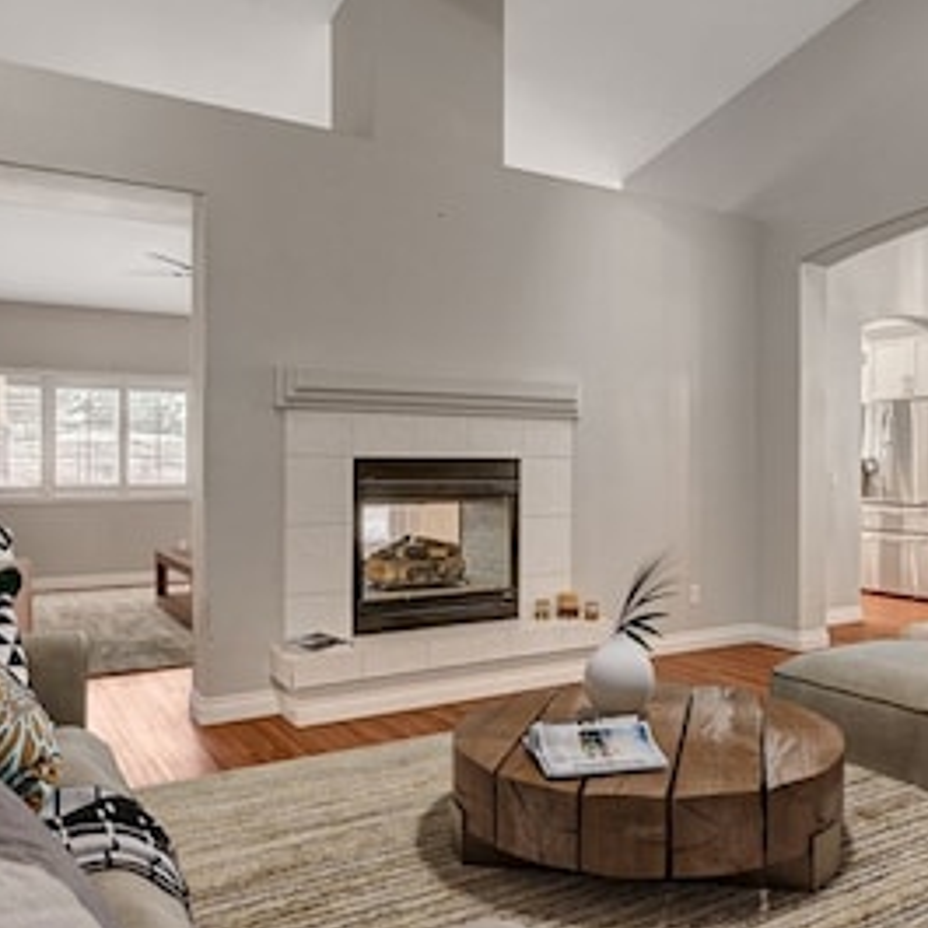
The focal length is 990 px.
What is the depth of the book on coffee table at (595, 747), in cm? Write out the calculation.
Edge pixels: (527, 752), (659, 744)
True span ≈ 35.6 cm
Span in the image = √((659 − 527)² + (752 − 744)²) = 132 px
Distance = focal length × true span / span in the image = 990 × 35.6 / 132 = 267.0 cm
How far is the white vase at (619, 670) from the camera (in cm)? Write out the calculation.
Edge pixels: (619, 634), (619, 715)
True span ≈ 23.6 cm
Span in the image = 715 − 634 = 81 px
Distance = focal length × true span / span in the image = 990 × 23.6 / 81 = 288.4 cm
